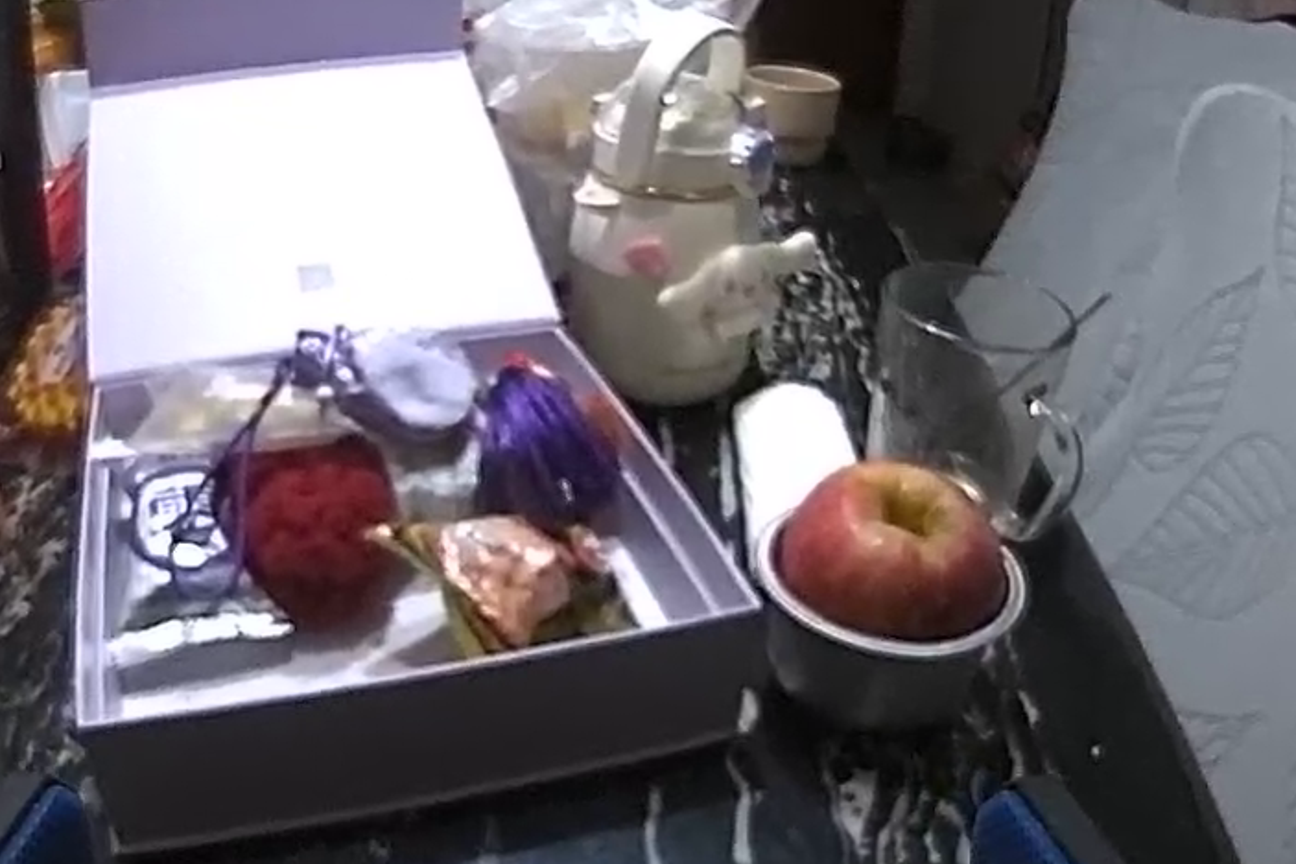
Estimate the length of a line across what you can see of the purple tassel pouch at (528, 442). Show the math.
Physical span ≈ 6.2 cm
Endpoints: (472, 422), (621, 475)
Apparent span = √((621 - 472)² + (475 - 422)²) = 158 px
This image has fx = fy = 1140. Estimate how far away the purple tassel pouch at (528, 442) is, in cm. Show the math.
Depth = focal length · physical span / apparent span = 1140 · 6.2 / 158 = 44.7 cm
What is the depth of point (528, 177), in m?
0.666
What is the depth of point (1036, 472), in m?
0.440
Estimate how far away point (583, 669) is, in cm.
35.5
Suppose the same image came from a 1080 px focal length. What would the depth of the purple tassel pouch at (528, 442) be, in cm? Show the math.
Depth = focal length · physical span / apparent span = 1080 · 6.2 / 158 = 42.4 cm
